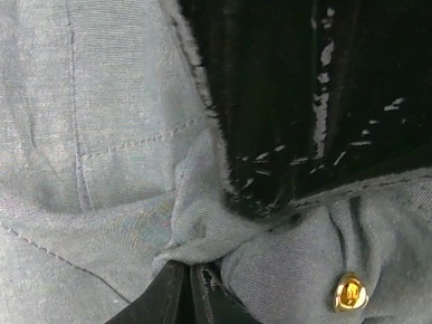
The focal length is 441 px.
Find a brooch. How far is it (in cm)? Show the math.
Pixel: (349, 293)
Edges: (350, 273), (350, 311)
Size in the image = 311 - 273 = 38 px
Real size ≈ 1.1 cm
Depth = focal length · real size / size in the image = 441 · 1.1 / 38 = 12.8 cm
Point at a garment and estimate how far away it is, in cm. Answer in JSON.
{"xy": [46, 108], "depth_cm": 13.4}
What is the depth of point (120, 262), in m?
0.14
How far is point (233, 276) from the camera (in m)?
0.13
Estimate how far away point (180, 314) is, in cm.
9.5
